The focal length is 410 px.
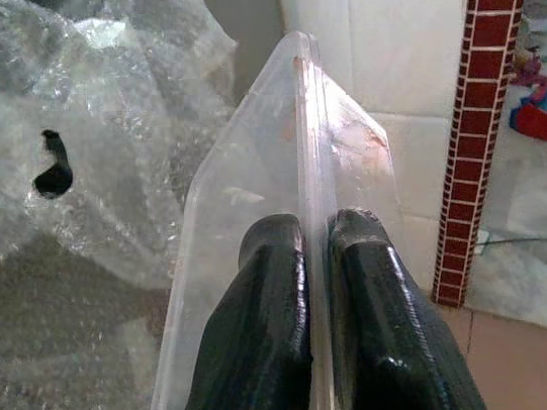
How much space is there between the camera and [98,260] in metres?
0.293

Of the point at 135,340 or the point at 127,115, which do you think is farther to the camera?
the point at 135,340

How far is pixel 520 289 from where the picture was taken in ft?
3.111

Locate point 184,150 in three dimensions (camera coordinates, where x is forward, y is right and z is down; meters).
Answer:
(0.351, -0.076, -0.046)

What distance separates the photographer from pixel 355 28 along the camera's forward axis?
655mm

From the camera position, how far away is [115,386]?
344mm

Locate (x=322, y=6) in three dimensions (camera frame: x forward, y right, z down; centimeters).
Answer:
(65.6, 7.8, -31.9)

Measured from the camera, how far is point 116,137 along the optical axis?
0.906 feet

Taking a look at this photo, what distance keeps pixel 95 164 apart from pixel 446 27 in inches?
21.33

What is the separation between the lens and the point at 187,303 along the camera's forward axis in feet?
0.523

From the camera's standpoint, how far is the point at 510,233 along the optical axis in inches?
42.40

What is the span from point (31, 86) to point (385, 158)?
0.658 feet

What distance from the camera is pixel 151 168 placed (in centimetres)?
30.3

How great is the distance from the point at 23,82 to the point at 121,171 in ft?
0.252

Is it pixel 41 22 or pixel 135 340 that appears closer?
pixel 41 22

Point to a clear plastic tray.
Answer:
[246,158]

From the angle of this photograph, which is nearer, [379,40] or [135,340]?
[135,340]

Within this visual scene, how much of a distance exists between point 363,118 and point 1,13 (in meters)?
0.203
